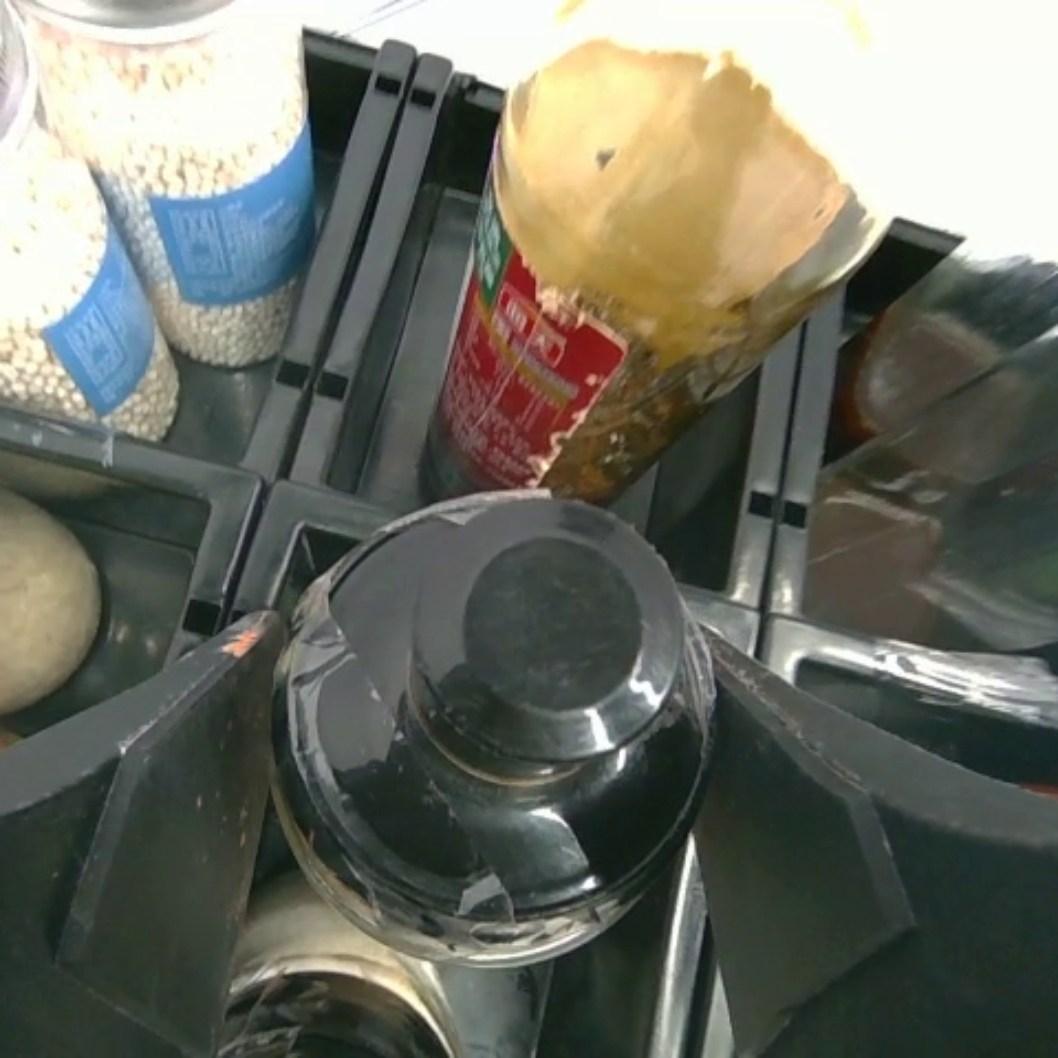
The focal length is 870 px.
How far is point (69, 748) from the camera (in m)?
0.082
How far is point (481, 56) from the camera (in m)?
0.336
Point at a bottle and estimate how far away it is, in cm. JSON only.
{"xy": [492, 717], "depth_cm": 8.7}
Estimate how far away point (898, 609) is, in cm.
23.1
